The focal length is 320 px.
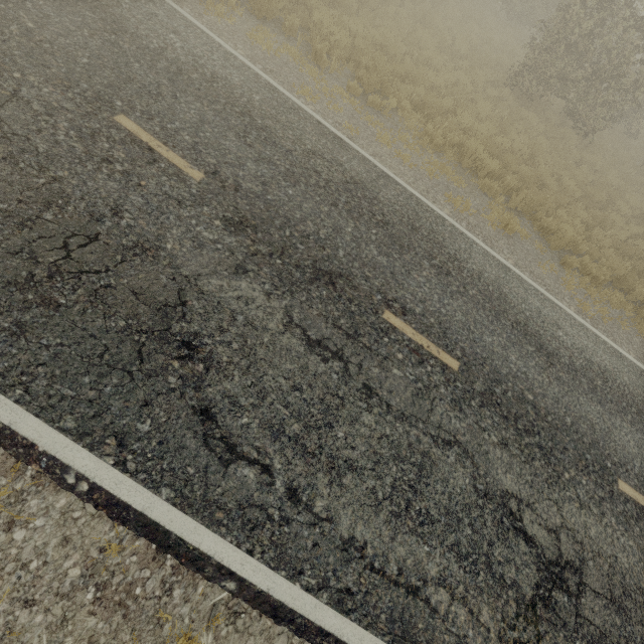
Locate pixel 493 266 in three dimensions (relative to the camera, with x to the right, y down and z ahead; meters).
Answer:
(3.79, -1.23, 7.11)

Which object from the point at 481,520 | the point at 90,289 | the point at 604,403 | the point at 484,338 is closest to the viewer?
the point at 90,289

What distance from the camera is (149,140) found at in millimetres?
4816

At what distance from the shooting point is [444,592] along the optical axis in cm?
370

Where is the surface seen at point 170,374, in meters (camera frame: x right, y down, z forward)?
(-1.68, 0.59, 3.58)

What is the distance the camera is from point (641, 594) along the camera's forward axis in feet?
15.3

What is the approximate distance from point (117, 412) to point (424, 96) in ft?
35.7

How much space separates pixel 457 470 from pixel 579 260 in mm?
8049

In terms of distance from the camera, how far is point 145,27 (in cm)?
602

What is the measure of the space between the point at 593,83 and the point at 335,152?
12537mm

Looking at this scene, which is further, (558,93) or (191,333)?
(558,93)

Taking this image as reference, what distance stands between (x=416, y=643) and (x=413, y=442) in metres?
2.02

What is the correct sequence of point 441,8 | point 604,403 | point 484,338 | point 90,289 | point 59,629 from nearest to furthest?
point 59,629 < point 90,289 < point 484,338 < point 604,403 < point 441,8

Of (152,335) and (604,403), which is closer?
(152,335)

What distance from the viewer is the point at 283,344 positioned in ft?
13.8

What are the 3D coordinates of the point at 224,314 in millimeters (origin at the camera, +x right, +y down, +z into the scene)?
(-1235, -96, 4094)

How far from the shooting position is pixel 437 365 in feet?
16.6

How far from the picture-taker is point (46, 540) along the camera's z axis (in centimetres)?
280

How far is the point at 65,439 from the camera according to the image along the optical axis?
120 inches

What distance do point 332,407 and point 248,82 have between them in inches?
263

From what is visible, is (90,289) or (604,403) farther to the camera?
(604,403)

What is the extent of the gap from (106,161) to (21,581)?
4.68 m

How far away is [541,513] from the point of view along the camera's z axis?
4.62 metres
